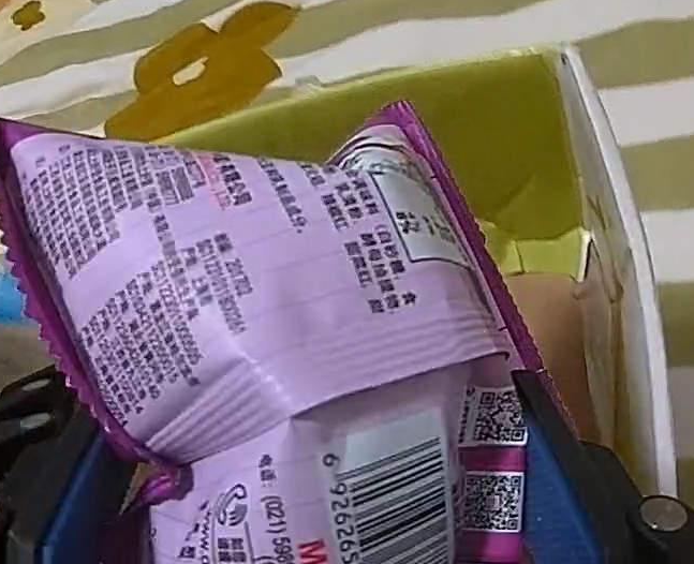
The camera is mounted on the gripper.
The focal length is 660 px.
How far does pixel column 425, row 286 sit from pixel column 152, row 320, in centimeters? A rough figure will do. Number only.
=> 4
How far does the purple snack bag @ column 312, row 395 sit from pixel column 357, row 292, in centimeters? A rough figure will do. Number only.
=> 2
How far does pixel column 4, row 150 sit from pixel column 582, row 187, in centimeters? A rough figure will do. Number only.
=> 21
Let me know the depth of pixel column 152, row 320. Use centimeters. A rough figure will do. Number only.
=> 9
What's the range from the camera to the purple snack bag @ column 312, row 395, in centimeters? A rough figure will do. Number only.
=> 9
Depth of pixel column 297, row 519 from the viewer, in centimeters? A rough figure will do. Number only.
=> 9
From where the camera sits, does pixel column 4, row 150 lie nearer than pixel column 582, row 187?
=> Yep
